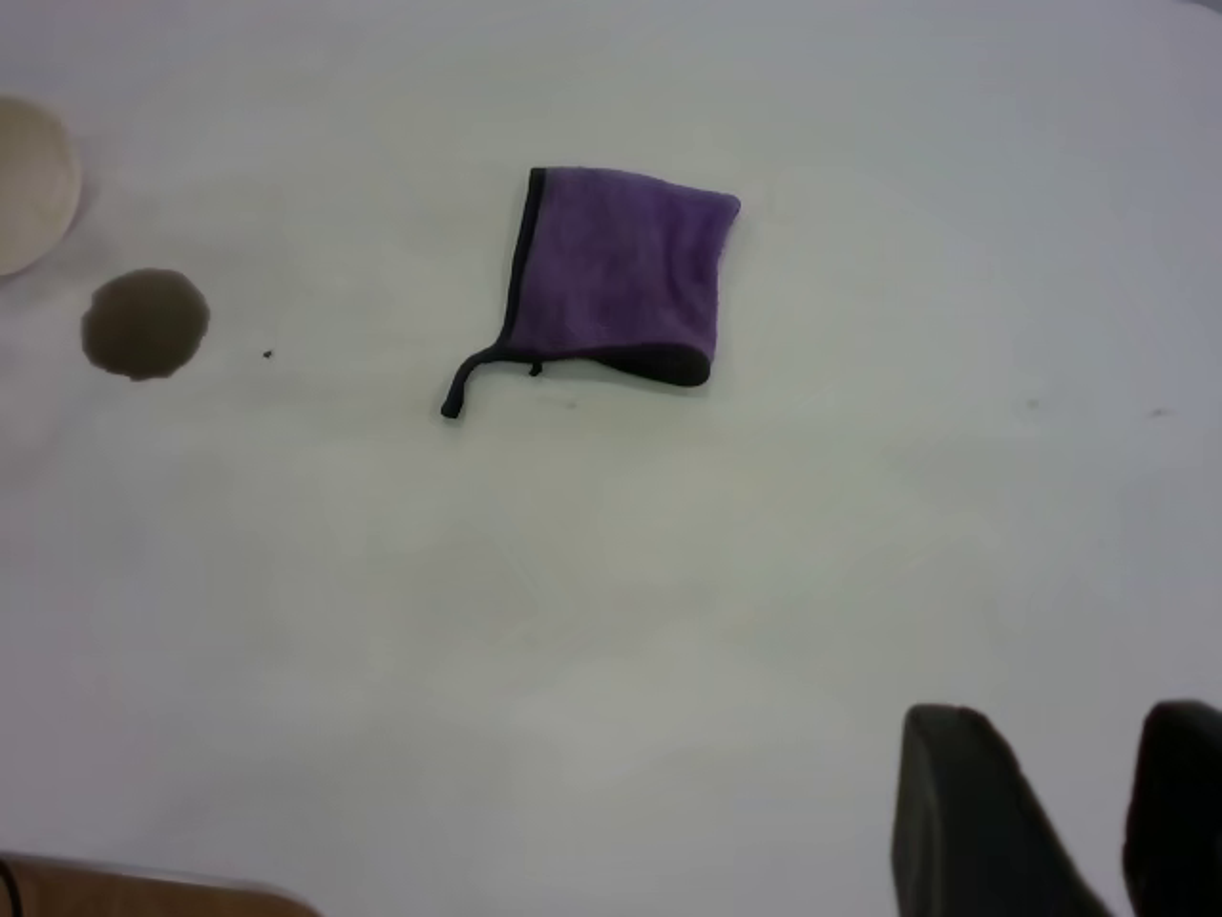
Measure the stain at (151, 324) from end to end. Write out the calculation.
Actual size ≈ 5.9 cm
Edges: (83, 324), (207, 324)
Size in pixels = 207 − 83 = 124 px
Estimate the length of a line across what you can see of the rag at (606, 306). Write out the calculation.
Actual size ≈ 10.6 cm
Edges: (508, 290), (717, 325)
Size in pixels = √((717 − 508)² + (325 − 290)²) = 212 px
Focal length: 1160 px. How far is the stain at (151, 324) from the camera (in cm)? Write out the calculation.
Depth = focal length × actual size ÷ size in pixels = 1160 × 5.9 ÷ 124 = 55.2 cm
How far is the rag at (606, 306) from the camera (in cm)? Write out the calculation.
Depth = focal length × actual size ÷ size in pixels = 1160 × 10.6 ÷ 212 = 58.0 cm
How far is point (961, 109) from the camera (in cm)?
65.4
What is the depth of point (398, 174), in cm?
62.3
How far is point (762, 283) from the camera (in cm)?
59.4
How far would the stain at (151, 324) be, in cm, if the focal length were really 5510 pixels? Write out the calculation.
Depth = focal length × actual size ÷ size in pixels = 5510 × 5.9 ÷ 124 = 262.2 cm
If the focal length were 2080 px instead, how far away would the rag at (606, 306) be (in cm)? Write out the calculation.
Depth = focal length × actual size ÷ size in pixels = 2080 × 10.6 ÷ 212 = 104.0 cm
